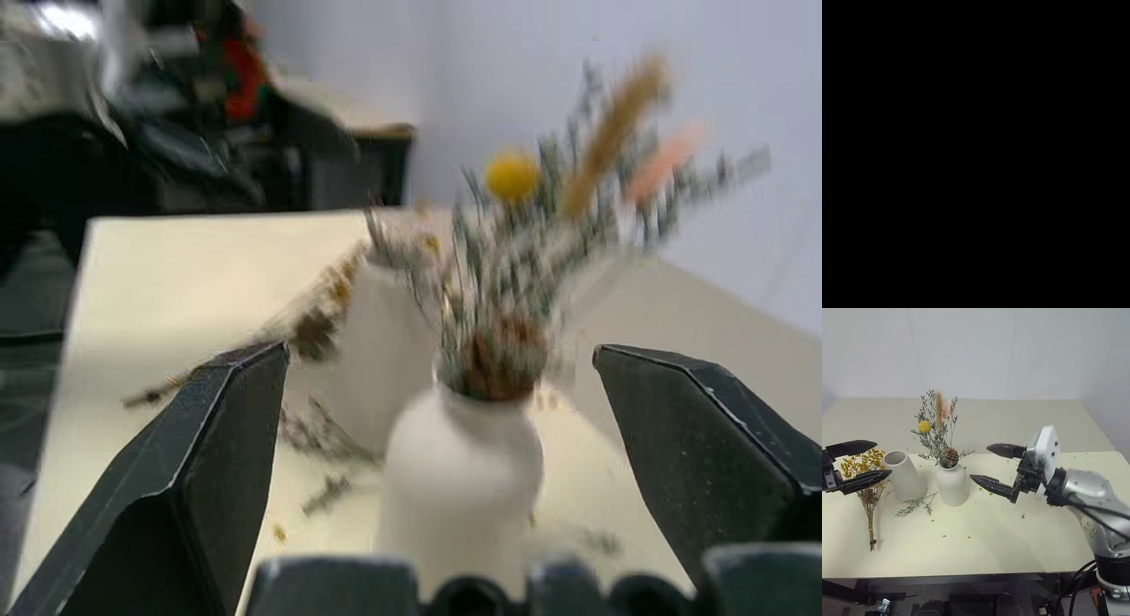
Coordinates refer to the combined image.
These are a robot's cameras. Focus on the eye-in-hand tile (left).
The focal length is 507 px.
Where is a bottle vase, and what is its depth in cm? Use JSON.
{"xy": [460, 488], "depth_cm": 21.9}
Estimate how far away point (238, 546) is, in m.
0.073
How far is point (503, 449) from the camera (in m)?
0.217
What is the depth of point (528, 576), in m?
0.053
